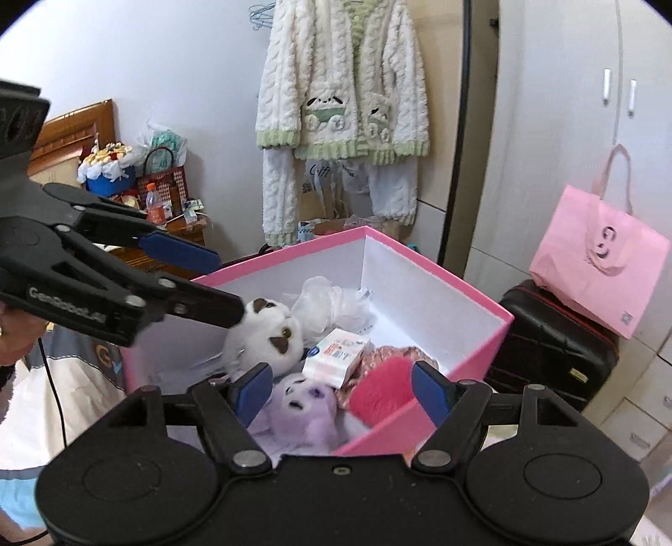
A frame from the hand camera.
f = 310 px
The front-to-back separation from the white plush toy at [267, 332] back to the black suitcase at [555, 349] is 0.308 m.
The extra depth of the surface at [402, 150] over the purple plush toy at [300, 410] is 0.665 m.
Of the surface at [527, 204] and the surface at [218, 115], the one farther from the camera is the surface at [218, 115].
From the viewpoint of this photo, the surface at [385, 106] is 0.844 m away.
